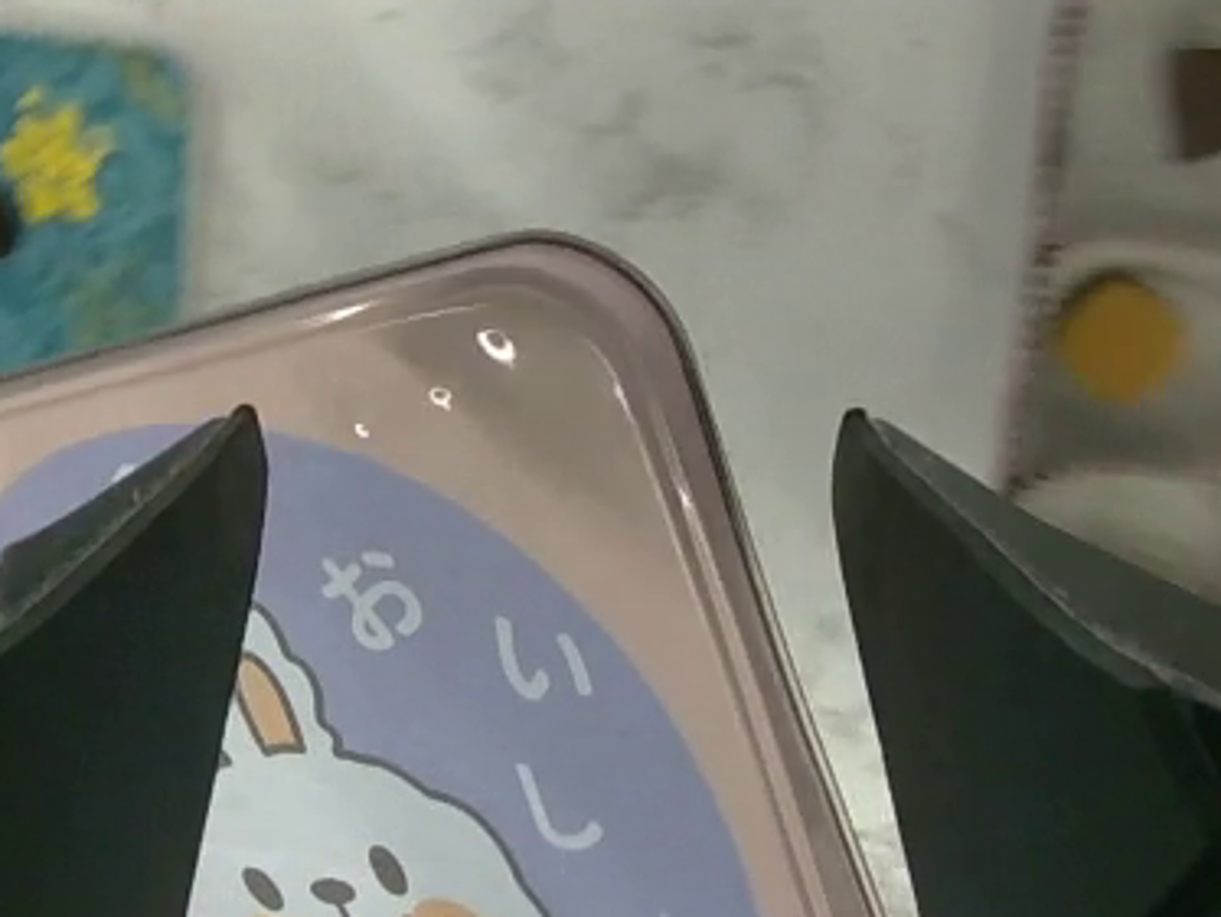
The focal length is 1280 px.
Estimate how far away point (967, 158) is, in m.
0.349
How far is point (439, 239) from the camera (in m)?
0.434
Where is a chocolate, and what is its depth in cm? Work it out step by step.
Position in the image: (1212, 96)
Endpoints: (1206, 46), (1220, 150)
Size in pixels = √((1220 − 1206)² + (150 − 46)²) = 105 px
True size ≈ 2.4 cm
Distance from the camera = focal length × true size / size in pixels = 1280 × 2.4 / 105 = 29.3 cm
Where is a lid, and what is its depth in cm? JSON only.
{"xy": [523, 791], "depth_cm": 18.5}
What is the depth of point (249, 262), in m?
0.475
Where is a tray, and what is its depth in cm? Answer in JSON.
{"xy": [66, 122], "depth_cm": 51.0}
